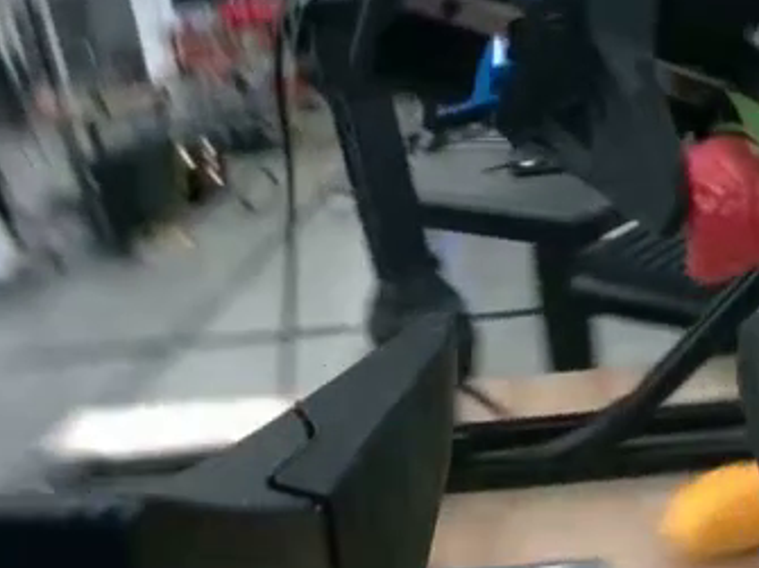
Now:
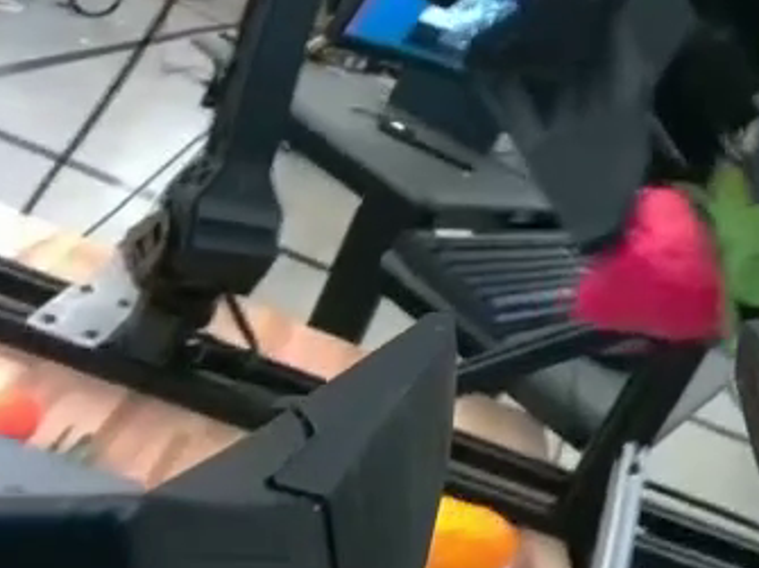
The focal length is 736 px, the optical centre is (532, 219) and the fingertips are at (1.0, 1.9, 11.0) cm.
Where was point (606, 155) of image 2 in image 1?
[637, 145]
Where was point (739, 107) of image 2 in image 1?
[753, 4]
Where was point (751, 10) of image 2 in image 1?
out of view
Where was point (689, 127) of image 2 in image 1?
[718, 53]
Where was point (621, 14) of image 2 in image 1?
[590, 22]
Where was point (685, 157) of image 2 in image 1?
[731, 82]
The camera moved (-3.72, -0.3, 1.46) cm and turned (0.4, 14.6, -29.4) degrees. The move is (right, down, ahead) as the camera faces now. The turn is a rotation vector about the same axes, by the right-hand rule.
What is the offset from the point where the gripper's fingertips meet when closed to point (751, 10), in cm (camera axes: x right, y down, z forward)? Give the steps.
Match in image 1: out of view, so can't triangulate
Depth by eye ≈ 22.2 cm
Right of the camera = (x − centre x) × depth ÷ focal length = (751 − 532) × 22.2 ÷ 736 = 6.6 cm
Down from the camera = (y − centre y) × depth ÷ focal length = (10 − 219) × 22.2 ÷ 736 = -6.3 cm
Offset = (right, down, depth) − fingertips = (6.6, -6.3, 22.2) − (1.0, 1.9, 11.0) = (5.6, -8.2, 11.2) cm
Is that point where the fingertips would close? no
